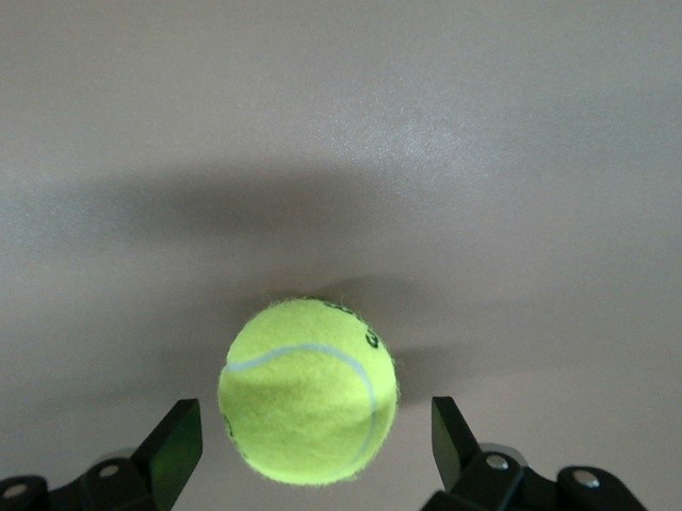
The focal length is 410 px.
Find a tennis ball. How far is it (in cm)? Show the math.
Position in the image: (309, 385)
Edge pixels: (279, 480), (337, 306)
Apparent size = √((337 - 279)² + (480 - 306)²) = 183 px
Actual size ≈ 6.3 cm
Depth = focal length × actual size / apparent size = 410 × 6.3 / 183 = 14.1 cm
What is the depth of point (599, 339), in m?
0.192
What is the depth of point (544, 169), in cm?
17.8
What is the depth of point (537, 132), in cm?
17.5
